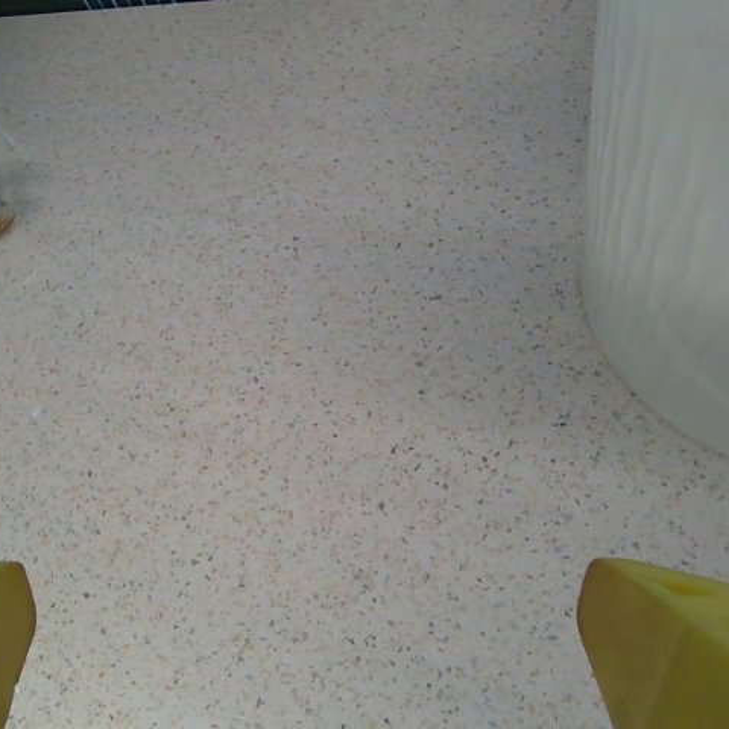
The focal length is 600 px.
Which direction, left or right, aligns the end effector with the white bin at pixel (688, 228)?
right
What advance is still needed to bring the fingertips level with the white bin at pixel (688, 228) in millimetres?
106
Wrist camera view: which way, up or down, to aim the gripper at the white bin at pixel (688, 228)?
up
